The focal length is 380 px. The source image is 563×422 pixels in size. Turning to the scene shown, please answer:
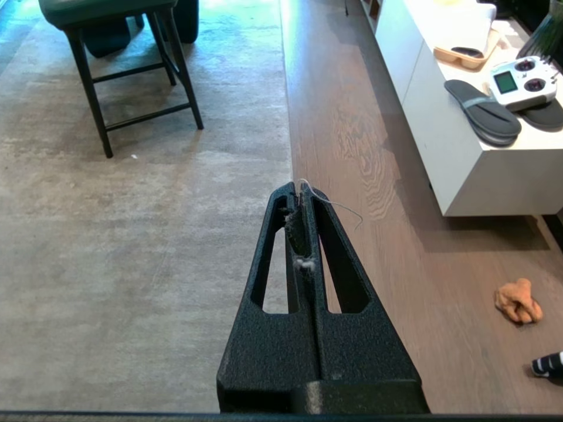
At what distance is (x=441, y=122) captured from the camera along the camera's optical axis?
128.1cm

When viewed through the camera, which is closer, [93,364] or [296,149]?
[93,364]

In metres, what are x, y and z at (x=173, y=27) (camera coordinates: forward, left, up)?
(1.333, 0.381, 0.646)

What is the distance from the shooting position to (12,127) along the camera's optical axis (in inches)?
64.69

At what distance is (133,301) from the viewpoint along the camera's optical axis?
1.166m

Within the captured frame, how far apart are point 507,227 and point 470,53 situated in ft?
2.027

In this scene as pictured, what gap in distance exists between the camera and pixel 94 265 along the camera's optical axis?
1236 millimetres

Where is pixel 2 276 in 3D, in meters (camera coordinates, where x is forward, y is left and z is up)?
(1.200, 0.915, -0.216)

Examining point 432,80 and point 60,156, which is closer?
point 432,80

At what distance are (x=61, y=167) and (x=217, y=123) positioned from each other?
2.174ft

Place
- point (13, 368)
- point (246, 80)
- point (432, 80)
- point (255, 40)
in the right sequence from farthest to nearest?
point (255, 40) > point (246, 80) > point (432, 80) > point (13, 368)

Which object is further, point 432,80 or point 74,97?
point 74,97

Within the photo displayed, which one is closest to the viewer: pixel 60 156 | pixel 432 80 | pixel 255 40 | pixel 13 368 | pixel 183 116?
pixel 13 368

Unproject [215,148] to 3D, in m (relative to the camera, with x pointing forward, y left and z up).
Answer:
(1.588, 0.276, 0.259)

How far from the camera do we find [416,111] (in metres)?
1.504

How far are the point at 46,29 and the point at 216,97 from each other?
4.038ft

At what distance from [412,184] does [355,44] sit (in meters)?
1.040

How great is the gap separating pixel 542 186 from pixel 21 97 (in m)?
2.163

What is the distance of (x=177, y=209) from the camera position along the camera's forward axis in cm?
139.1

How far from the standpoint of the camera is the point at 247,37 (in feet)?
7.035

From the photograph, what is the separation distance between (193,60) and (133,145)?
0.671 m

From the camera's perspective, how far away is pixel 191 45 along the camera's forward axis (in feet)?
6.815

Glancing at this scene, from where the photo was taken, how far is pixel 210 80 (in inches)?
74.26
